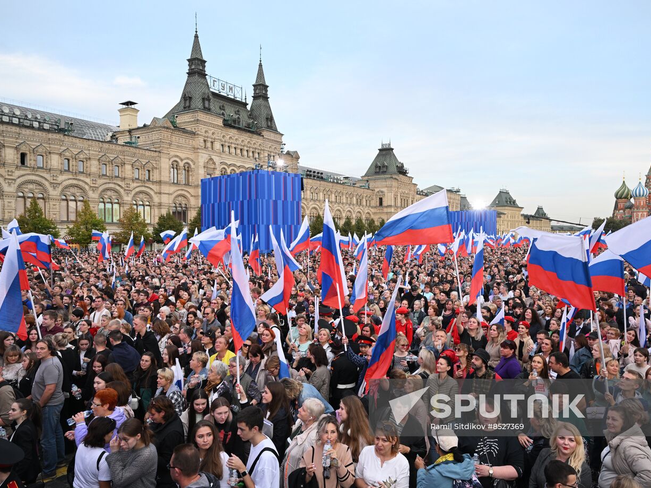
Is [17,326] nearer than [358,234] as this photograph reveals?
Yes

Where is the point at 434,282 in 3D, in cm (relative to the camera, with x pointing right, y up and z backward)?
(368, -130, -1613)

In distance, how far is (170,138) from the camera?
5041 cm

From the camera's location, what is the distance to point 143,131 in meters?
49.8

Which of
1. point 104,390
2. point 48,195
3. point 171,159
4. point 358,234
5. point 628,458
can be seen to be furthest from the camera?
point 358,234

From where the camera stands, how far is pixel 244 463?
403cm

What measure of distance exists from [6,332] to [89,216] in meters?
34.2

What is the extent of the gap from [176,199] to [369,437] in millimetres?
50485

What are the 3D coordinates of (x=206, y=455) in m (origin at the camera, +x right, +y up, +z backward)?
(-0.94, -1.67, -3.84)

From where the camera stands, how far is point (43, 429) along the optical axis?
5832 mm

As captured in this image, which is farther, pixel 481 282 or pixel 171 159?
pixel 171 159

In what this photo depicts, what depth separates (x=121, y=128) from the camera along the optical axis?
53601 millimetres

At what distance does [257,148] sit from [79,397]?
187 ft

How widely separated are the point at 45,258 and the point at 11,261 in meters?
7.77

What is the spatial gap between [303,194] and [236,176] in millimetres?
39531

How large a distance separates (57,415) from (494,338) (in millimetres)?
5856

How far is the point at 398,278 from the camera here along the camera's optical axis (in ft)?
19.3

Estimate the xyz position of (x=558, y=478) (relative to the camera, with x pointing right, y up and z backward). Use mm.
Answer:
(1586, -1595, -3216)

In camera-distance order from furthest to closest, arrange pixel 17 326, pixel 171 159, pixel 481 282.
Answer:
pixel 171 159, pixel 481 282, pixel 17 326

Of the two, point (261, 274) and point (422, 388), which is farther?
point (261, 274)

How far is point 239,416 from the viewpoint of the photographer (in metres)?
3.86

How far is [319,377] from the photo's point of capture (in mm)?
5866

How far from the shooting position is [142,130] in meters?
49.9
